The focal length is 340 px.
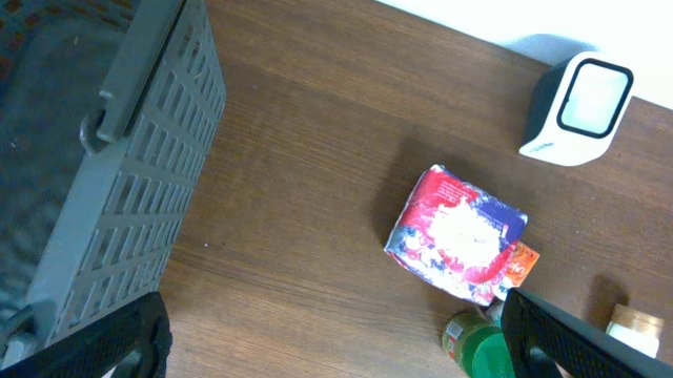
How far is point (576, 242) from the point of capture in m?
0.47

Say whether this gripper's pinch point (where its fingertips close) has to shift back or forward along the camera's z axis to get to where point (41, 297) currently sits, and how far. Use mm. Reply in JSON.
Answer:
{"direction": "forward", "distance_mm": 56}

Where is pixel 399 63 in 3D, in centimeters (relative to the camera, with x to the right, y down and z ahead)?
(8.4, -17.6, 47.3)

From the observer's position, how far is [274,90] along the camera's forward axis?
454mm

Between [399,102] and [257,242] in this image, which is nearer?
[257,242]

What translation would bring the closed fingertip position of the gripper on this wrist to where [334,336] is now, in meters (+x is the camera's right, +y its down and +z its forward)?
(-0.004, 0.151, 0.334)

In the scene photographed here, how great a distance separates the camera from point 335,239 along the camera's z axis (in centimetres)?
44.1

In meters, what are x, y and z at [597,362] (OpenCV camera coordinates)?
(0.047, 0.032, 0.062)

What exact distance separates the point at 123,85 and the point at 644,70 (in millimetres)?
605

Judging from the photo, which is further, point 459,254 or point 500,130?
point 500,130

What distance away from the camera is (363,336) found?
432 mm

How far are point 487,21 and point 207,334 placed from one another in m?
0.55

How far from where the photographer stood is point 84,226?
0.524 ft

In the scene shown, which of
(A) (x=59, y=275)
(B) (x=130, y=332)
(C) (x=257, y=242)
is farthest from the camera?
(C) (x=257, y=242)

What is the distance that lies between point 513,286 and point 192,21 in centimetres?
44.6

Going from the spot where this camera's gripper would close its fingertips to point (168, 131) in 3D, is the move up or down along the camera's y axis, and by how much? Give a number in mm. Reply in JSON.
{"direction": "up", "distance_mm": 76}

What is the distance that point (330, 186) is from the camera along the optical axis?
1.470ft

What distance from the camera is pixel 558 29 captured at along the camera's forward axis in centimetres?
43.2

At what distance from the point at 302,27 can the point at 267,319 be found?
388mm

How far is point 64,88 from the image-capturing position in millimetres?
417

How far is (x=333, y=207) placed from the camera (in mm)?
445

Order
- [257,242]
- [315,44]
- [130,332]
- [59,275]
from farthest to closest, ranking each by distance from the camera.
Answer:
[315,44] > [257,242] > [59,275] > [130,332]

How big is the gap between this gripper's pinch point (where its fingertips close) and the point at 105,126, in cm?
14.5

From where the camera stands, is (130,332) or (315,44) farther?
(315,44)

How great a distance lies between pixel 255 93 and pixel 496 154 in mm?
340

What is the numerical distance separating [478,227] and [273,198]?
0.25 m

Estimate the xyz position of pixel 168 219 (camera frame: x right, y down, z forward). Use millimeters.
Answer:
(-169, 30, 338)
